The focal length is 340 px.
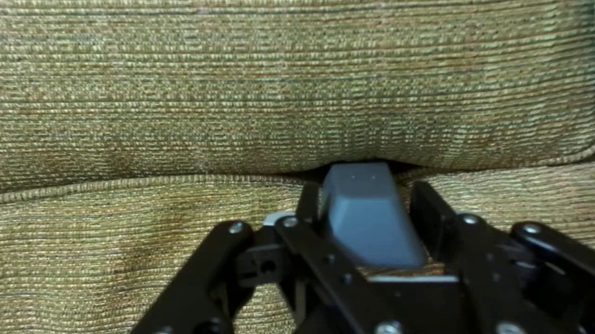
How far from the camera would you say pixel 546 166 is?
21.4cm

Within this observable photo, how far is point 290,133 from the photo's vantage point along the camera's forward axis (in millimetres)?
190

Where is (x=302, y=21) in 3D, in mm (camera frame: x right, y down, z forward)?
(1, -71, 163)

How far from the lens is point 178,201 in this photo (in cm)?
19.5

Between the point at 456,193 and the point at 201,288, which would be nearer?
the point at 201,288

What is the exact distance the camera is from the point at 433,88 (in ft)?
0.579

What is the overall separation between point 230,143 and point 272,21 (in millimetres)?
69

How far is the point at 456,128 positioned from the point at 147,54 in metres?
0.167

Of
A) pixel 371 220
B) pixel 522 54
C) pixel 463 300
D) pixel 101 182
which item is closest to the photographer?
pixel 463 300

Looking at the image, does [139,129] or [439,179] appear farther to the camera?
[439,179]

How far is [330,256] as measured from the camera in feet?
0.314

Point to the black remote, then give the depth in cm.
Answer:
[372,223], 14.2 cm

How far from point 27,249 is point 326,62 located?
7.46 inches

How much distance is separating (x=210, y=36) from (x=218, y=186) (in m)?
0.083

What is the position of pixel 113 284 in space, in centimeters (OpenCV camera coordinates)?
(-10.2, 6.4, 18.7)

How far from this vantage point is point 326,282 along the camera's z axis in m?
0.086

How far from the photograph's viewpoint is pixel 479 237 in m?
0.111

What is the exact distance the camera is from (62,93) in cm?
17.7
